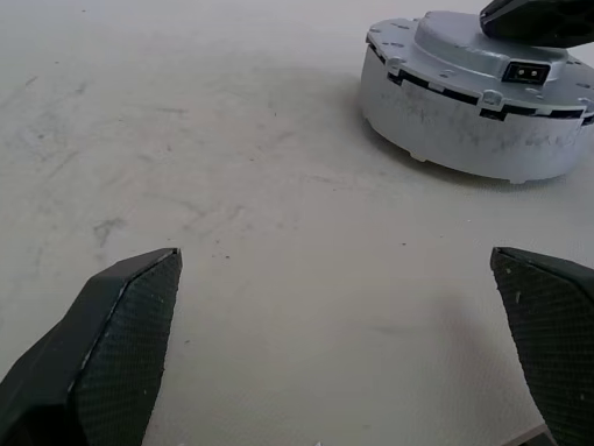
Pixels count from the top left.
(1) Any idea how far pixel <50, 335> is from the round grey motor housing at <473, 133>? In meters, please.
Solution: Straight line: 0.148 m.
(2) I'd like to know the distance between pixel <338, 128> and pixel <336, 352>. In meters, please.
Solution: Close to 0.114 m.
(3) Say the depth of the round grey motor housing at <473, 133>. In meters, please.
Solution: I'd say 0.164 m.
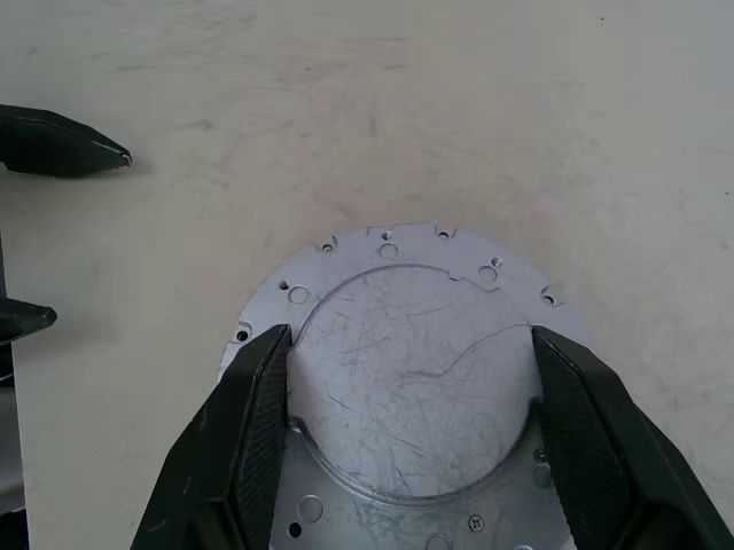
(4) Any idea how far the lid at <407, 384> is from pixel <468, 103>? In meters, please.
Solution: Straight line: 0.152 m.
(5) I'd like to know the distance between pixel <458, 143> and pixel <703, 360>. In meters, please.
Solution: Close to 0.117 m.
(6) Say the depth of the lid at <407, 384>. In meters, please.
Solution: I'd say 0.096 m.
